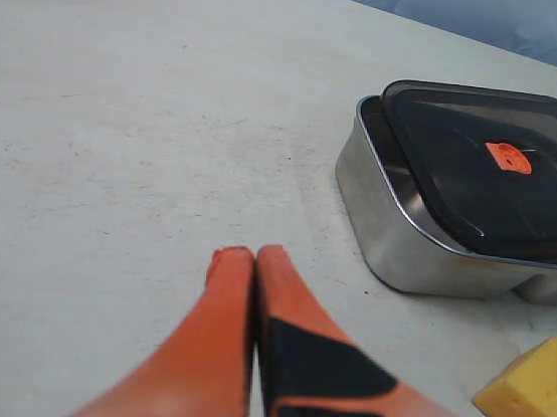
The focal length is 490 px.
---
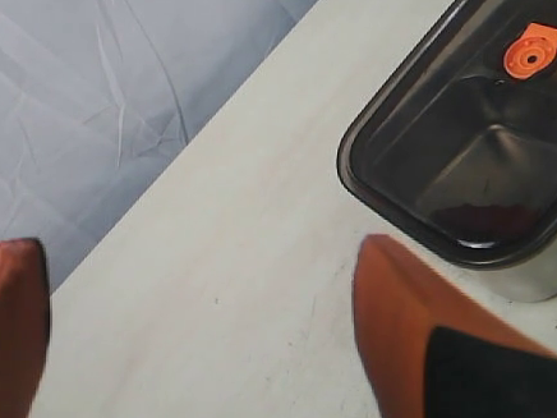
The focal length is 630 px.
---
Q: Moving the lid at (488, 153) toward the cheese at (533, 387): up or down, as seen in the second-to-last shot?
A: down
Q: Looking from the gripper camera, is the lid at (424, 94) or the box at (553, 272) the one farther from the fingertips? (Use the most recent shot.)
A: the lid
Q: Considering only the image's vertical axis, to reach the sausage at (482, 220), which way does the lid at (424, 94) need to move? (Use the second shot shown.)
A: down
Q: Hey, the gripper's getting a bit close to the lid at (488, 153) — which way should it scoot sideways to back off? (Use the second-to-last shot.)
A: left
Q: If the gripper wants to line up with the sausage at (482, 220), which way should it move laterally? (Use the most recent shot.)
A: right
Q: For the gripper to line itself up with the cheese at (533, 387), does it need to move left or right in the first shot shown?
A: right
